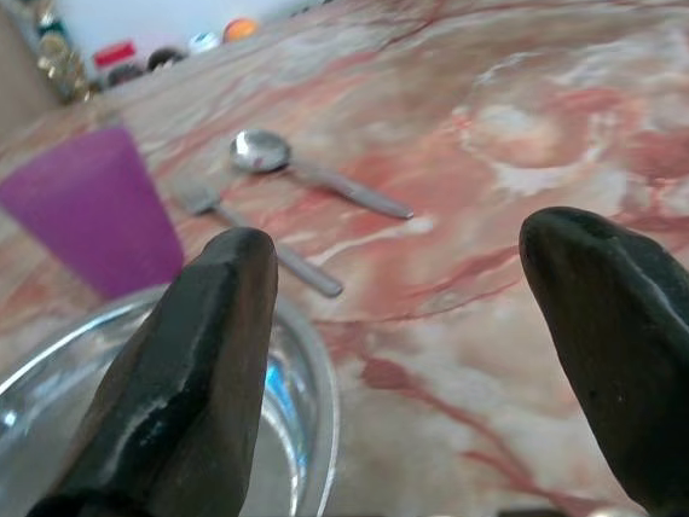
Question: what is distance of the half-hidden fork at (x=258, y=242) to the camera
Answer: That's 0.09 m.

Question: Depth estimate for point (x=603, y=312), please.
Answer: Looks like 0.07 m.

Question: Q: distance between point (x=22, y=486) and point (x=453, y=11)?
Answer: Somewhere around 0.62 m.

